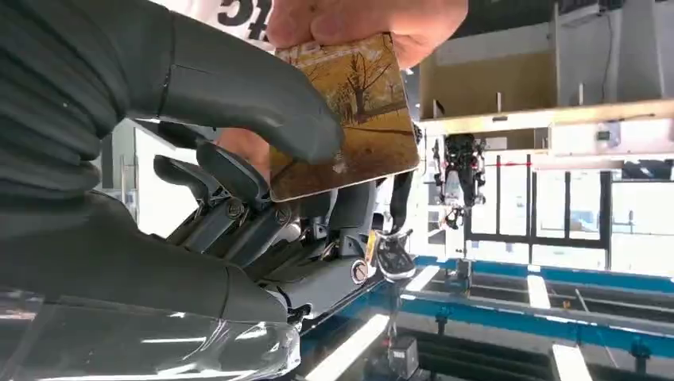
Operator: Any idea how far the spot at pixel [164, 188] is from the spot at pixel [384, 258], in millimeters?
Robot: 2246 mm
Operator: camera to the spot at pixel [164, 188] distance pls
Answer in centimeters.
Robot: 316.2 cm
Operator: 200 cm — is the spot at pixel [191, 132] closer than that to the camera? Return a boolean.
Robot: True
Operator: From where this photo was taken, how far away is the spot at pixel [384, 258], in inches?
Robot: 77.9 in
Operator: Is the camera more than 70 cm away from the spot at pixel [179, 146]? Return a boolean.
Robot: True
